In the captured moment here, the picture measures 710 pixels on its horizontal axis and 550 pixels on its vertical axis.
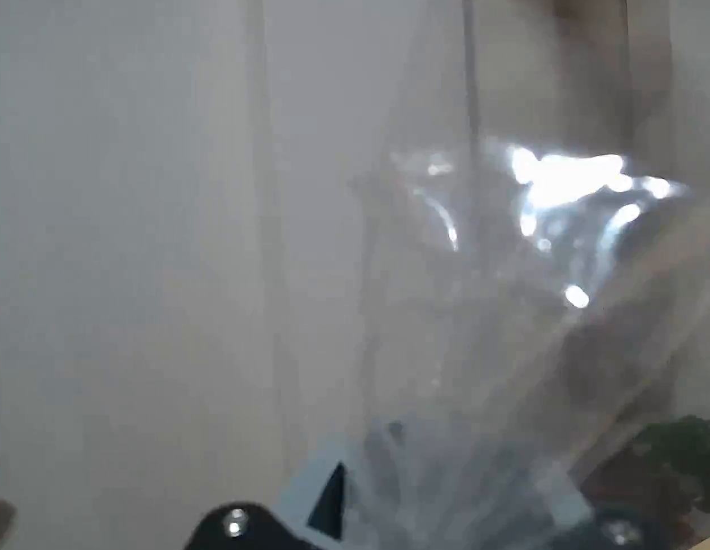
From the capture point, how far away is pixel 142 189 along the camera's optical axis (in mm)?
1289

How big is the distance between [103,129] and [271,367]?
0.69 meters

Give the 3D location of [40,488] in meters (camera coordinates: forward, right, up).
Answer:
(1.288, -0.749, -0.502)

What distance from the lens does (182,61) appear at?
1.28 metres

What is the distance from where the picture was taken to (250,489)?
4.808ft

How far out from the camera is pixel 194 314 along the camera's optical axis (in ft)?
4.48

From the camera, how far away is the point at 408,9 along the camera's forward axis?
1.26 meters

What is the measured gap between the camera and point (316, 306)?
1.27 m

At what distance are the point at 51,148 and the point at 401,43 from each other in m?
0.82

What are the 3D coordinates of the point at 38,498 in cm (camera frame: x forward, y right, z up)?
(128.8, -75.6, -52.6)

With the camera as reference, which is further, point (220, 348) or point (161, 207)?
point (220, 348)

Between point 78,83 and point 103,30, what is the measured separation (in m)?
0.13

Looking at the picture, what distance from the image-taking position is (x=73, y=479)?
4.302 feet

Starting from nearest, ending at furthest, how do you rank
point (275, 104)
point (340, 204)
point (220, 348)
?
point (275, 104) → point (340, 204) → point (220, 348)

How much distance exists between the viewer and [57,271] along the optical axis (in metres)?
1.25

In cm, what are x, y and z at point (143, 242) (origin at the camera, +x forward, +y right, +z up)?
(130.5, -49.0, 7.4)

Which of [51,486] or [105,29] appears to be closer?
[105,29]

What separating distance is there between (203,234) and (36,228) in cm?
36.0

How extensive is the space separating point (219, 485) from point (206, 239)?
0.63m

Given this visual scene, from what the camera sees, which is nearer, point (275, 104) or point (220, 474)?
point (275, 104)

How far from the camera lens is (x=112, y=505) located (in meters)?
1.35

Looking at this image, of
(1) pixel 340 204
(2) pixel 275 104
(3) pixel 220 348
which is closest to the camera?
(2) pixel 275 104

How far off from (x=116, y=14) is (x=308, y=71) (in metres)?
0.46
